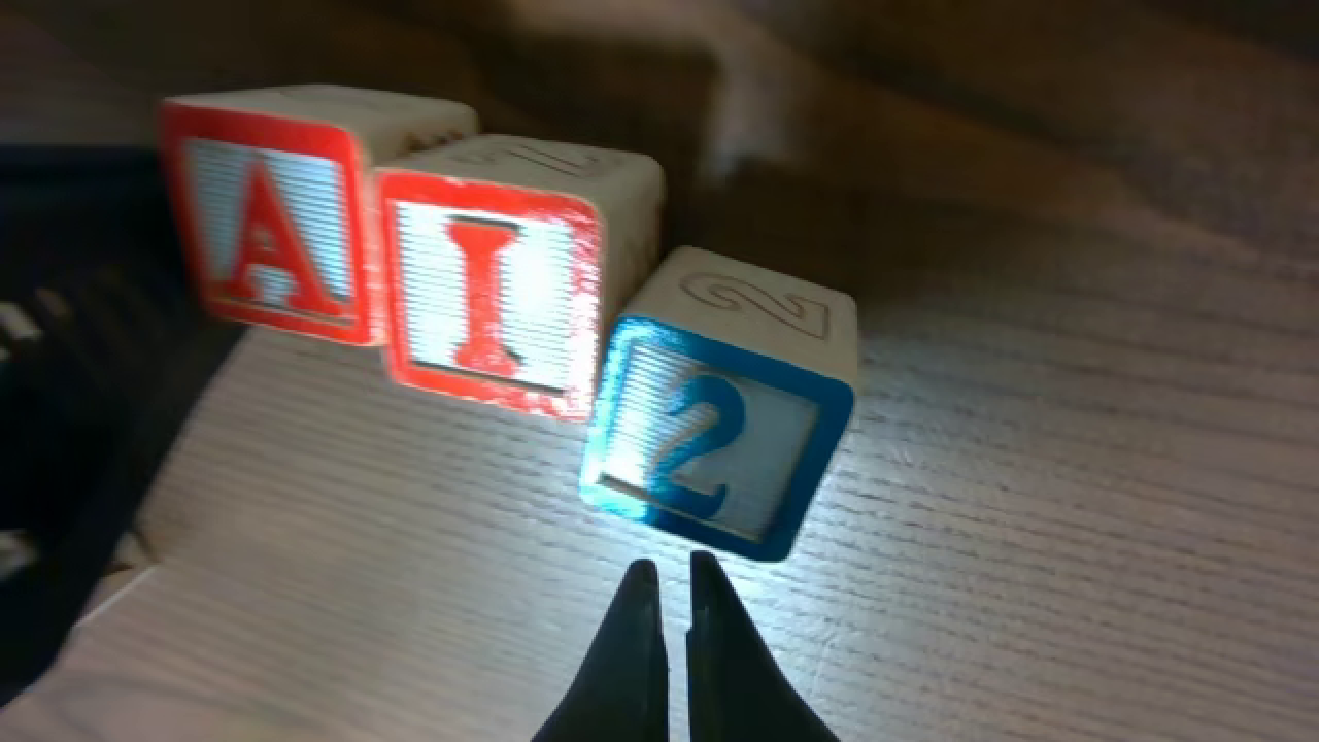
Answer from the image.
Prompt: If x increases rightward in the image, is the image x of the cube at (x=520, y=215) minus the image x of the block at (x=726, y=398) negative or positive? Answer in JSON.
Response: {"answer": "negative"}

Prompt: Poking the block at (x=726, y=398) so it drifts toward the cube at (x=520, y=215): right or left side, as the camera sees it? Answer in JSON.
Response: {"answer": "right"}

